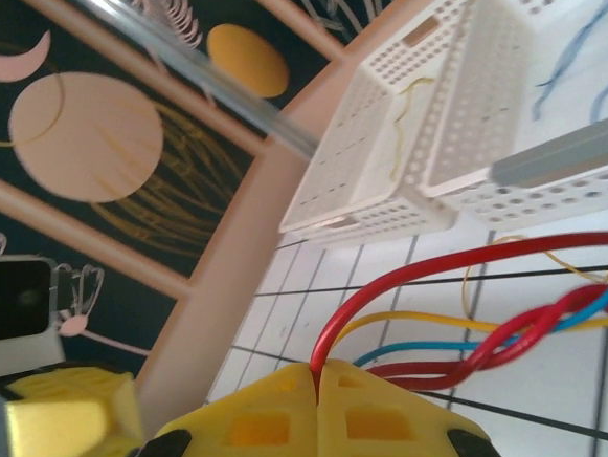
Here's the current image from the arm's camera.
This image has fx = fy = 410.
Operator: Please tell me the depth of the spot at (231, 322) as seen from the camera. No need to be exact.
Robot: 81 centimetres
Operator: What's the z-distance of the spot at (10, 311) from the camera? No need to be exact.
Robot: 21 centimetres
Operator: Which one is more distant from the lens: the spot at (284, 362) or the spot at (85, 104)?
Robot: the spot at (85, 104)
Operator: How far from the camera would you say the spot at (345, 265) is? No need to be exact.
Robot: 54 centimetres
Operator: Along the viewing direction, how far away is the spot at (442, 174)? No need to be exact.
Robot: 33 centimetres
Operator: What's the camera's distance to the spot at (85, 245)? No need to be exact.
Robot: 73 centimetres
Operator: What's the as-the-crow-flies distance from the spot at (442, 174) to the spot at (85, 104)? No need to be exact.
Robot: 71 centimetres
